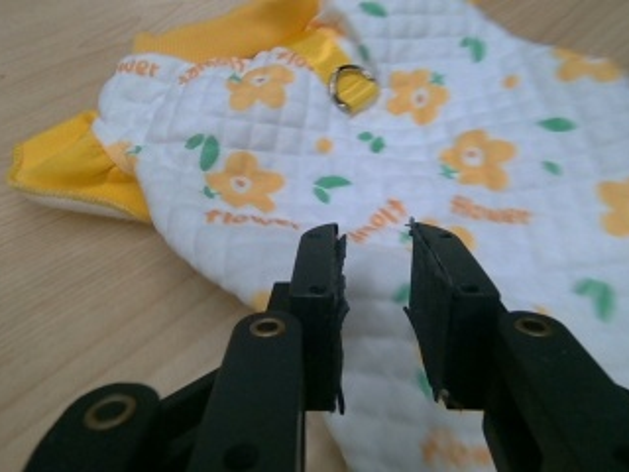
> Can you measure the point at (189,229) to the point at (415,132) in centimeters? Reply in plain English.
The real-world distance between the point at (189,229) and the point at (415,132) is approximately 10.4cm.
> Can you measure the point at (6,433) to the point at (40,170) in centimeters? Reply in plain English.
The real-world distance between the point at (6,433) and the point at (40,170) is approximately 8.2cm.
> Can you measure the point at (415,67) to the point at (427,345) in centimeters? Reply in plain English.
The real-world distance between the point at (415,67) and the point at (427,345) is approximately 15.2cm.
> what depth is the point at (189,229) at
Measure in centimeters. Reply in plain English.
The camera is separated from the point at (189,229) by 13.4cm.
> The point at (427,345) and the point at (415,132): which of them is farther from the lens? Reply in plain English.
Between the point at (427,345) and the point at (415,132), the object deeper in the scene is the point at (415,132).
